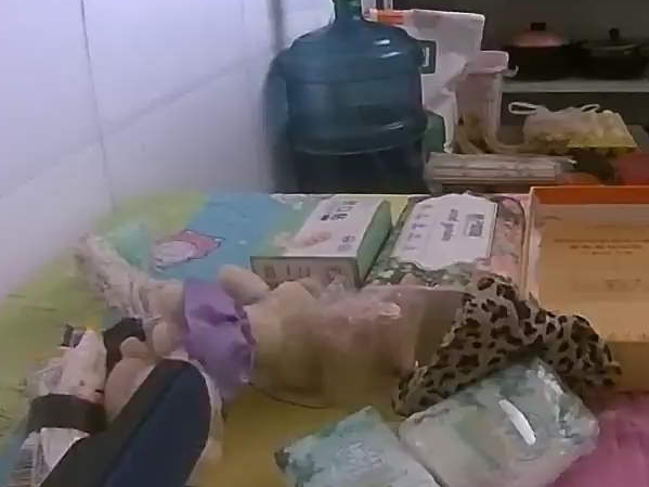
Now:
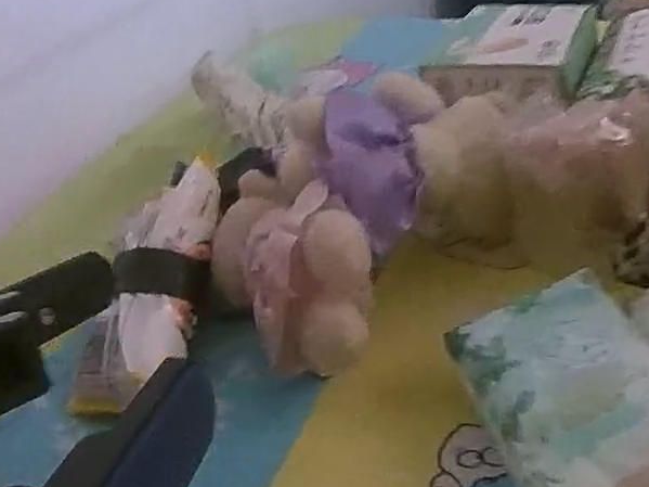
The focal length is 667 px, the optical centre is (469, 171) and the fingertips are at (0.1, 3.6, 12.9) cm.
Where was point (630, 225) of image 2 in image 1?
[404, 373]
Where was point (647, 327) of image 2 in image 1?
[408, 443]
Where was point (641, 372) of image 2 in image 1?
[404, 472]
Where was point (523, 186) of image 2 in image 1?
[325, 349]
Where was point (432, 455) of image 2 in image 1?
out of view
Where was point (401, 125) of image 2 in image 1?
[238, 306]
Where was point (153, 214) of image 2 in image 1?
[58, 369]
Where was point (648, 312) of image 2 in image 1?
[408, 434]
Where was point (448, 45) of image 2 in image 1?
[273, 236]
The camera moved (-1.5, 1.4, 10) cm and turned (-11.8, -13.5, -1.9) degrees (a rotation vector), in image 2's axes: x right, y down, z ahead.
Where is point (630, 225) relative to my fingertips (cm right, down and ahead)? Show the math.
In image 1: (404, 373)
Lens distortion: too large to triangulate
Depth by eye: about 23.7 cm
Right of the camera: about 5.9 cm
Down from the camera: about 1.9 cm
Offset = (right, down, depth) - fingertips = (5.9, 1.9, 23.7) - (0.1, 3.6, 12.9) = (5.8, -1.7, 10.8) cm
Is that point where the fingertips would close? no
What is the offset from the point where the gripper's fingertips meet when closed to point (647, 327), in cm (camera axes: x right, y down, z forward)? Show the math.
In image 1: (408, 443)
Lens distortion: too large to triangulate
Depth by eye: about 18.4 cm
Right of the camera: about 5.2 cm
Down from the camera: about 4.5 cm
Offset = (right, down, depth) - fingertips = (5.2, 4.5, 18.4) - (0.1, 3.6, 12.9) = (5.1, 0.9, 5.5) cm
Is that point where the fingertips would close? no
